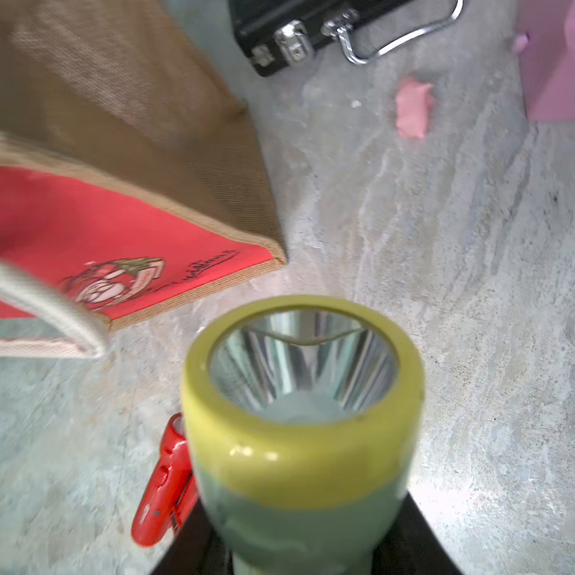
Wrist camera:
gripper opening for the small pink scrap near (414, 111): 30 mm
farther one between the tote bag near (69, 218) and the small pink scrap near (414, 111): the small pink scrap
